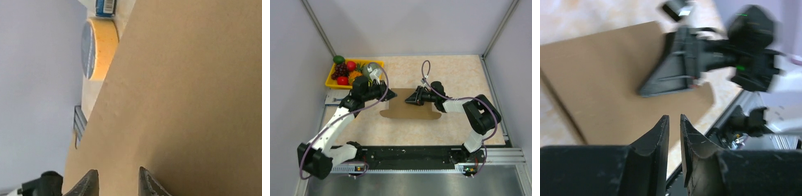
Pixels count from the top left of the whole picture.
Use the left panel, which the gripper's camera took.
> Left or right: where is the yellow tape roll at pixel (94,50) relative to the jaws? Reply in plain English.
That's left.
> Robot, how far forward along the approach axis is the yellow tape roll at pixel (94,50) from your fingertips? Reply in plain English.
The yellow tape roll at pixel (94,50): 11.8 in.
